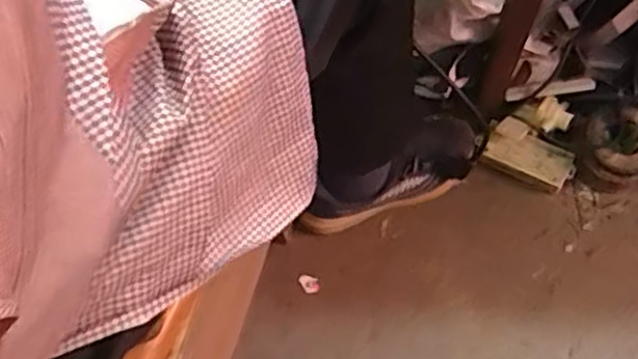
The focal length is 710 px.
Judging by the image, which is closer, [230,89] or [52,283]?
[52,283]

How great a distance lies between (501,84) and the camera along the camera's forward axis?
37.50 inches

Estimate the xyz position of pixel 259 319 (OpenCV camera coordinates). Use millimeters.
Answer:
(-85, 201, 1020)

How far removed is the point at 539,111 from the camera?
3.439 ft

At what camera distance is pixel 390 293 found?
101.3cm

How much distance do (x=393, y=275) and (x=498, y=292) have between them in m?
0.15

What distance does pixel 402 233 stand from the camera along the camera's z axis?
1.04m

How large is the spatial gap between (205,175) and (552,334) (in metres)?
0.65

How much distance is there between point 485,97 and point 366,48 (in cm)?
32.8

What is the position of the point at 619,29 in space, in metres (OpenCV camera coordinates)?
(0.435, -0.218, 1.001)

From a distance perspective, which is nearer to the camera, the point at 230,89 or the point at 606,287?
the point at 230,89

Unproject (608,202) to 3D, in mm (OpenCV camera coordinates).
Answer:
(442, 35, 1046)

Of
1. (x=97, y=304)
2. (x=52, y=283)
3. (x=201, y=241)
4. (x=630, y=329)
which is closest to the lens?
(x=52, y=283)

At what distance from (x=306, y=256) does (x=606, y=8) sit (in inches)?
22.03

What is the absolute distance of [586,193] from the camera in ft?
3.45

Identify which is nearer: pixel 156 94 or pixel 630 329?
pixel 156 94

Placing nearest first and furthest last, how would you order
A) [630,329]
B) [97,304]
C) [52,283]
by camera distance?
[52,283]
[97,304]
[630,329]

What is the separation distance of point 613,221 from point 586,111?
0.568 feet

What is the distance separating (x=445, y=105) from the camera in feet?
3.59

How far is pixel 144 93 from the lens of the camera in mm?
475

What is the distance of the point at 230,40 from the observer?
53.8cm

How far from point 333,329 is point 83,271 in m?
0.69

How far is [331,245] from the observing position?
1050 millimetres
